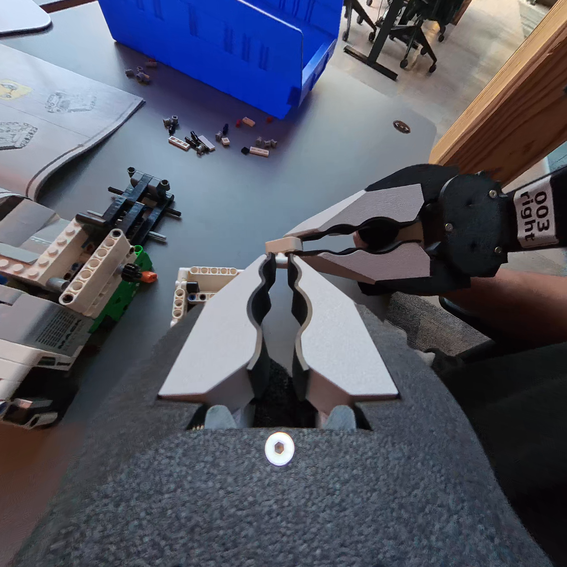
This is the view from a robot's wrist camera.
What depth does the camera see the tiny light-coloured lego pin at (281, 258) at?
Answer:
Around 15.2 centimetres.
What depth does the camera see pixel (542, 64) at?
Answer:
Around 43.9 centimetres.
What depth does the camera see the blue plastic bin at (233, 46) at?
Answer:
Around 29.1 centimetres.
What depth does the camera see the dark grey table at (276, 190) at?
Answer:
Around 29.2 centimetres.
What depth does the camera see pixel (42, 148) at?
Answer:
Around 22.6 centimetres.
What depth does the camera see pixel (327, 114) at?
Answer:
Around 38.7 centimetres.
